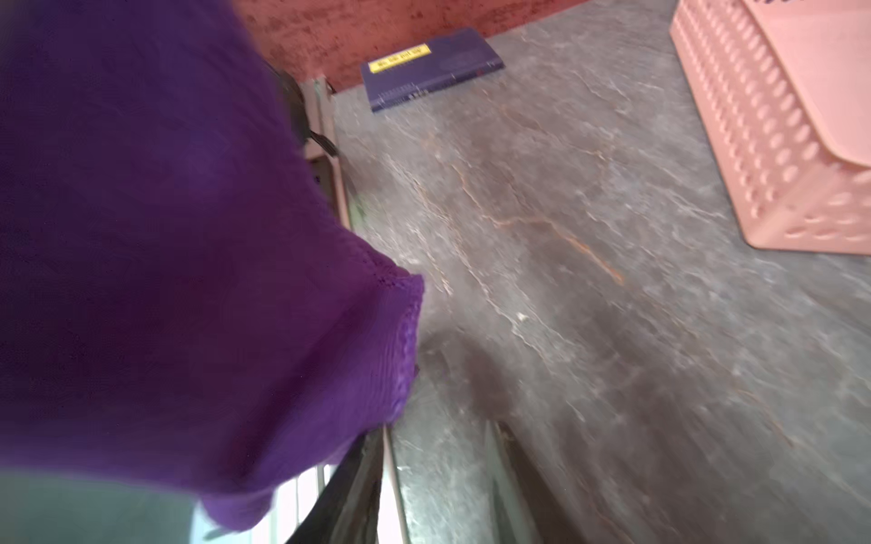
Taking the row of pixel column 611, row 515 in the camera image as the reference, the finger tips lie above it.
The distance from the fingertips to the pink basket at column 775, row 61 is 30.9cm.
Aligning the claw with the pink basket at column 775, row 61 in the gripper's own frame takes 22.7cm to the right and 11.2cm up.
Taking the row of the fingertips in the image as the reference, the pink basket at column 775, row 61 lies above it.
